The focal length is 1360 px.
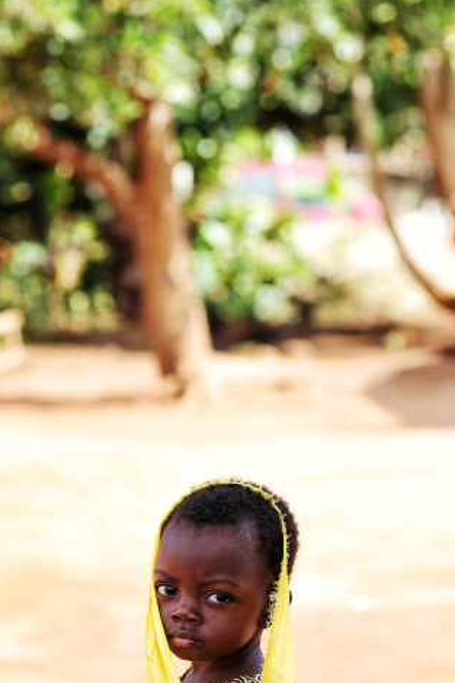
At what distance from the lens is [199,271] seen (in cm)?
1597

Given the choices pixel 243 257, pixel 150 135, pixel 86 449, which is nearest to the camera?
pixel 86 449

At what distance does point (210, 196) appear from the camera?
16.2 meters

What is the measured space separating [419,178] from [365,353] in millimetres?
17085

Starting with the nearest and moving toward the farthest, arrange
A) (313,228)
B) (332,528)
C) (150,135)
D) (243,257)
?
(332,528) < (150,135) < (243,257) < (313,228)

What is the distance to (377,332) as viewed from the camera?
16888mm

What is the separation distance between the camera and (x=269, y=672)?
1995mm

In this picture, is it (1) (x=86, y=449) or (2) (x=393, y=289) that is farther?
(2) (x=393, y=289)

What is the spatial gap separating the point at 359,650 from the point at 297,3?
6445mm

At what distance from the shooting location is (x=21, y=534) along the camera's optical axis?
7623mm

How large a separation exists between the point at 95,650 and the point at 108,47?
5.62 m

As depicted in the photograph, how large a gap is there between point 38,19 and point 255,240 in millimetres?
7119

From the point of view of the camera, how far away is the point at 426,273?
14.8 m

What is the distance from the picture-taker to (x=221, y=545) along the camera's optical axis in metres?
2.07

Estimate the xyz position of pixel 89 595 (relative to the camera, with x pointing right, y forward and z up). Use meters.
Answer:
(-0.65, 6.40, -1.20)

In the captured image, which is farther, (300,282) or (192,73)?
(300,282)

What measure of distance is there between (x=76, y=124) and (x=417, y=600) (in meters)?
8.53

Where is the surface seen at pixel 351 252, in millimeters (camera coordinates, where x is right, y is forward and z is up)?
(2333, 25865, 1686)

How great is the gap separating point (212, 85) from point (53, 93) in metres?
2.78

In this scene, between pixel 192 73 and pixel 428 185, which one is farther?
pixel 428 185

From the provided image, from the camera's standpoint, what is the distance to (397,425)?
11128mm

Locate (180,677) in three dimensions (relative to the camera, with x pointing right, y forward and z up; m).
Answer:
(-0.08, 2.26, -0.56)

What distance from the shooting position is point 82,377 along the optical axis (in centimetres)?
1396
